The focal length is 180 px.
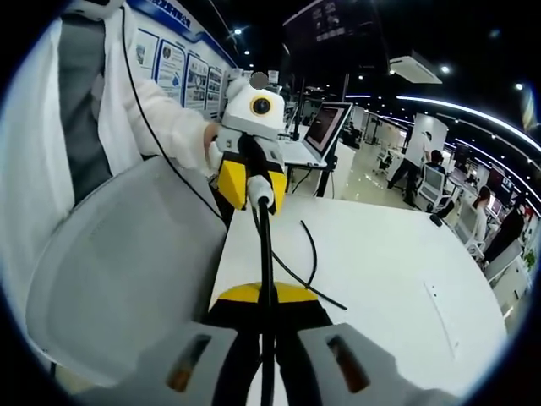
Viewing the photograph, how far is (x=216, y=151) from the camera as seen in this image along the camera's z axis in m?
0.176

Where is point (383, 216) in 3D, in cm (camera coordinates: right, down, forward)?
(47.5, 5.7, 63.9)

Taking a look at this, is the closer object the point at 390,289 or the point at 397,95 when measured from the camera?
the point at 390,289

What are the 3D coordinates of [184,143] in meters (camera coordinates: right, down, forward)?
(-0.142, -0.099, 0.259)

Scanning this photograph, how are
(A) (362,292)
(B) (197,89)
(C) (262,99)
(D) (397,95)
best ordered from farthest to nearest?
(D) (397,95)
(B) (197,89)
(A) (362,292)
(C) (262,99)

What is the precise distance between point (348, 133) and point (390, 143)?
1.353 metres

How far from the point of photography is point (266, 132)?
8.73 inches

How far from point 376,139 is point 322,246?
5553 millimetres

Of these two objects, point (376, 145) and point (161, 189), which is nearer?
point (161, 189)

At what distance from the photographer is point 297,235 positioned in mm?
483

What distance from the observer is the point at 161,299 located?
211 mm

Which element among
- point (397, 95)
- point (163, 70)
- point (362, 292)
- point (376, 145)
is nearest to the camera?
point (362, 292)

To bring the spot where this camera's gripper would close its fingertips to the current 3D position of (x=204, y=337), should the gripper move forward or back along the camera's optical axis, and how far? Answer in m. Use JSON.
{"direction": "back", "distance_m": 0.076}

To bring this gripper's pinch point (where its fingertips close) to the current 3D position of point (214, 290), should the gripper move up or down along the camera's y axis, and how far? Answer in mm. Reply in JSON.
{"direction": "down", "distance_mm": 106}

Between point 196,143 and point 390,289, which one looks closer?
point 196,143

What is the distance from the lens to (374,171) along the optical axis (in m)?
3.680

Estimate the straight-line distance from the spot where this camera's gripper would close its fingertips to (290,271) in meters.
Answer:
0.266

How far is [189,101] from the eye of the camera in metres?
2.017

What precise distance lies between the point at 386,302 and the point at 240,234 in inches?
16.07

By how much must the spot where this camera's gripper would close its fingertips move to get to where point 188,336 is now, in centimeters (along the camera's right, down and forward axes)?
(-3.5, -1.2, -7.8)

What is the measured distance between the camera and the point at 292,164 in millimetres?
584

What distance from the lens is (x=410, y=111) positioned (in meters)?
3.535

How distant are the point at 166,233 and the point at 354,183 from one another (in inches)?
129.68

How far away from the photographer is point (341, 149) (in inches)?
73.58

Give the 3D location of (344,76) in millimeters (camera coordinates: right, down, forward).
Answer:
(270, -462, 486)

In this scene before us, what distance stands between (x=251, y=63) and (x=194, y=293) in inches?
180.72

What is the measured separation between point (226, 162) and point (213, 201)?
28.7 centimetres
